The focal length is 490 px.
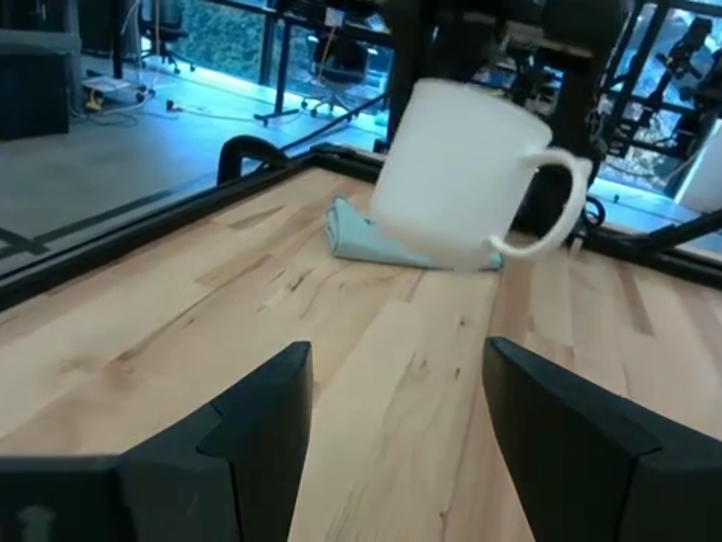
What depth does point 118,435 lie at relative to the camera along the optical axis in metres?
0.268

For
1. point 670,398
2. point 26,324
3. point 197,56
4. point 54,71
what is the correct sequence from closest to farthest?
point 26,324, point 670,398, point 54,71, point 197,56

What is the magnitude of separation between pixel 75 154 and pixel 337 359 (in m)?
2.959

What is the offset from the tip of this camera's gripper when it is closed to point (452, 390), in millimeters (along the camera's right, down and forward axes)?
(60, 69, 256)

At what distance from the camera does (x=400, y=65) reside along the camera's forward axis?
0.287m

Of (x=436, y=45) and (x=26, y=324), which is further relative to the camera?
(x=26, y=324)

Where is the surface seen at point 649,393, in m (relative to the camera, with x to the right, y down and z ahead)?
(0.246, 0.105, 0.418)

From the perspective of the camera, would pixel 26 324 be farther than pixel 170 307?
No

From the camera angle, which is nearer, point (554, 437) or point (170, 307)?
point (554, 437)

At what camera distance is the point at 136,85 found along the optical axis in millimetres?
3863

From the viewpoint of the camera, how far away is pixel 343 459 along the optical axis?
0.941ft

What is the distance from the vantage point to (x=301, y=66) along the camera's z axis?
4359 millimetres

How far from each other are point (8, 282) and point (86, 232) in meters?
1.899

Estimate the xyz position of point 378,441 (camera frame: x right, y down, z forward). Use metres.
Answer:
(0.011, 0.108, 0.306)

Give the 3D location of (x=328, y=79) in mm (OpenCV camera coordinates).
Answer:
(-291, -1711, 4350)

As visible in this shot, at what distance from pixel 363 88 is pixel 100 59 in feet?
7.133

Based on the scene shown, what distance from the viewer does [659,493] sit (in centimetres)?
5.4

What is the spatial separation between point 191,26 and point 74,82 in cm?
184.0

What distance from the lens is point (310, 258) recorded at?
509 mm

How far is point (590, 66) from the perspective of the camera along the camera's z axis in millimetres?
266

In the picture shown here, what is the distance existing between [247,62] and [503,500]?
4.889 m

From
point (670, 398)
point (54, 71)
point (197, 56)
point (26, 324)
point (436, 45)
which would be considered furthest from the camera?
point (197, 56)

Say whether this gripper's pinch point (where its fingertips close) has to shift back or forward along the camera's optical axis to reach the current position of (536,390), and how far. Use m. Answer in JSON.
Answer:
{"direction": "back", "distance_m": 0.029}

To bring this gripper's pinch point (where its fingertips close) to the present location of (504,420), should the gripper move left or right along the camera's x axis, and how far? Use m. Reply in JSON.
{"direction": "right", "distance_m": 0.020}

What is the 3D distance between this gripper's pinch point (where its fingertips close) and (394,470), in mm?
204

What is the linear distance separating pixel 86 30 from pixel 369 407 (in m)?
4.198

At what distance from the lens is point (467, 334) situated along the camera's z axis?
44.0 centimetres
